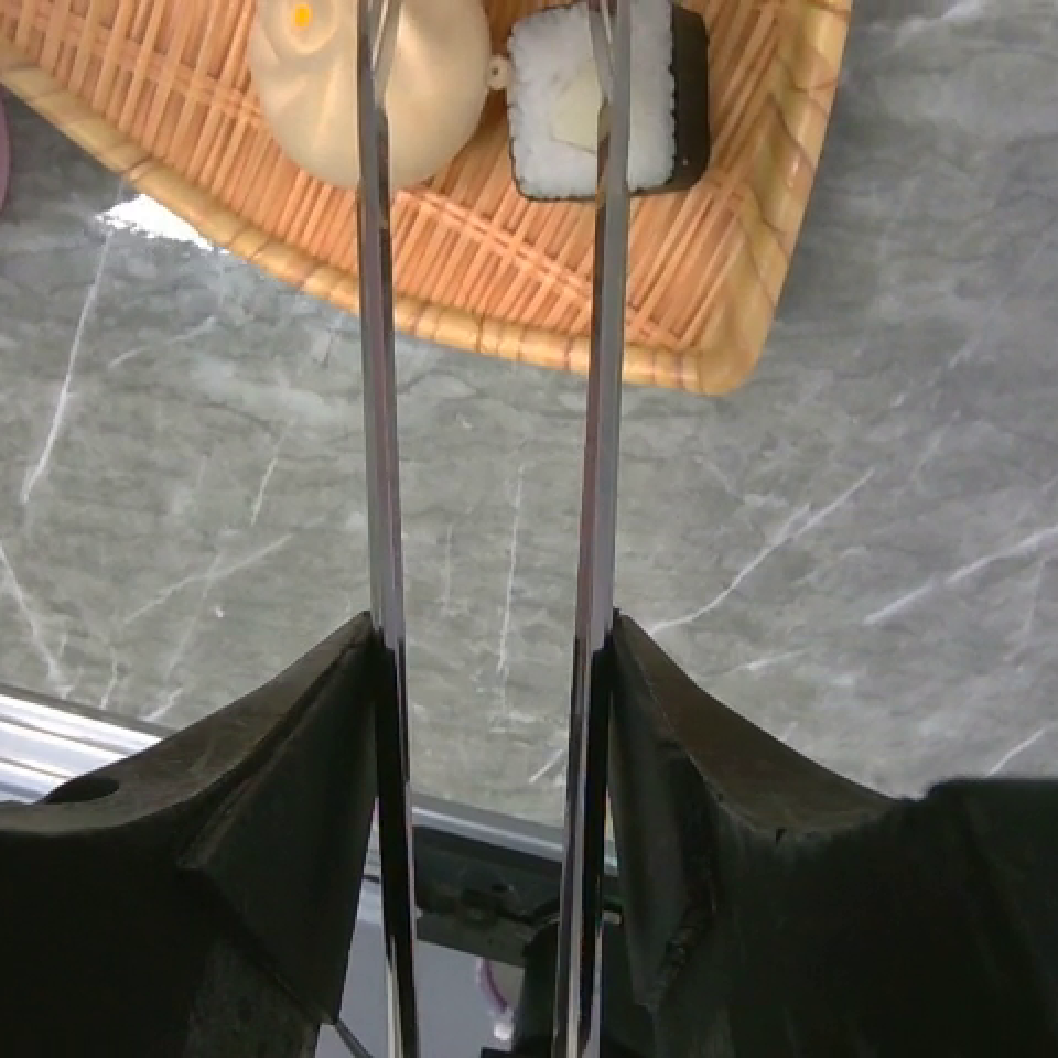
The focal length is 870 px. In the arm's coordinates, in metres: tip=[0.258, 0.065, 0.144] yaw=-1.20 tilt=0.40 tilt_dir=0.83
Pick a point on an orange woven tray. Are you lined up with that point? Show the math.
Orange woven tray: at (532, 254)
Going straight down, the gripper lands at: (590, 369)
Offset right in the image ≈ -0.014 m
Offset up in the image ≈ 0.039 m
Image right, in the arm's axes = (cos(yaw), sin(yaw)) = (cos(-1.20), sin(-1.20)) = (0.362, -0.932)
Image up, in the arm's axes = (-sin(yaw), cos(yaw)) = (0.932, 0.362)
Move = offset right × image right + offset up × image up = -0.014 × (0.362, -0.932) + 0.039 × (0.932, 0.362) = (0.031, 0.027) m
New position = tip + move = (0.258, 0.065) + (0.031, 0.027) = (0.289, 0.092) m
Length of the move = √(0.031² + 0.027²) = 0.041 m
Lined up (within 0.02 m)? 0.041 ≥ 0.02, so no
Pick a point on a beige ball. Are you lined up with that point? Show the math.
Beige ball: at (433, 89)
Going straight down, the gripper lands at: (590, 369)
Offset right in the image ≈ -0.031 m
Offset up in the image ≈ 0.080 m
Image right, in the arm's axes = (cos(yaw), sin(yaw)) = (cos(-1.20), sin(-1.20)) = (0.362, -0.932)
Image up, in the arm's axes = (-sin(yaw), cos(yaw)) = (0.932, 0.362)
Move = offset right × image right + offset up × image up = -0.031 × (0.362, -0.932) + 0.080 × (0.932, 0.362) = (0.063, 0.058) m
New position = tip + move = (0.258, 0.065) + (0.063, 0.058) = (0.321, 0.123) m
Length of the move = √(0.063² + 0.058²) = 0.086 m
Lined up (within 0.02 m)? 0.086 ≥ 0.02, so no
